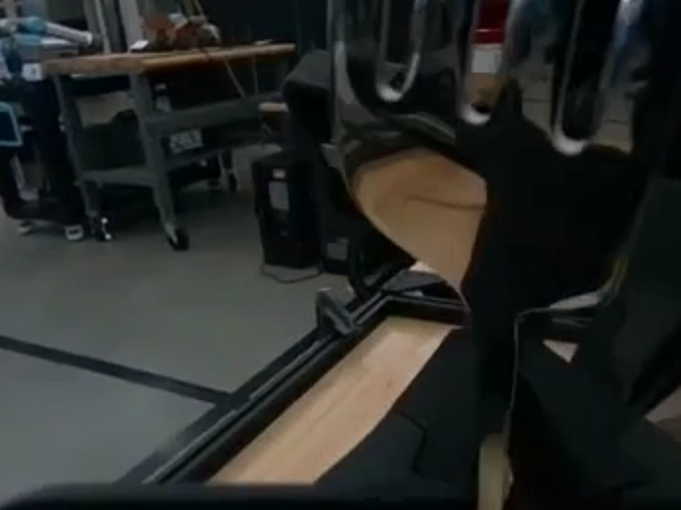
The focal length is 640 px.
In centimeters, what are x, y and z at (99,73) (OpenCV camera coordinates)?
(-123.7, -95.0, 356.0)

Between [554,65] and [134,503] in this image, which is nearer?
[134,503]

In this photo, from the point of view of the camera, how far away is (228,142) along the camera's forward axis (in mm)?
4035

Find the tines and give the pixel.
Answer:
(444, 18)

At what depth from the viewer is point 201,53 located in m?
3.737

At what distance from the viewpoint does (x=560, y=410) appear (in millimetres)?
72

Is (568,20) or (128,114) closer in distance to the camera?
(568,20)

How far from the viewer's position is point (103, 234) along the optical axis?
155.76 inches

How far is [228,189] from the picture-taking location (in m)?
4.603

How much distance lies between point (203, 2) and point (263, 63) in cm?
113.3

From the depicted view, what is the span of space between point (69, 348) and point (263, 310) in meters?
0.751

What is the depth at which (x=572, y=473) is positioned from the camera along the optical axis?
0.213 feet

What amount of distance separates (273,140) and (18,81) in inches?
55.33

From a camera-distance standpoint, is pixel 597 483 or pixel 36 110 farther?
pixel 36 110

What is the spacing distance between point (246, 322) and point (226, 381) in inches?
18.25

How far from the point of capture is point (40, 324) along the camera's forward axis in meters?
2.916

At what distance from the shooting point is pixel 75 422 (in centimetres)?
216.2

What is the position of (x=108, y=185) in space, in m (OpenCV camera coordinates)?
(-1.314, -0.404, 3.941)
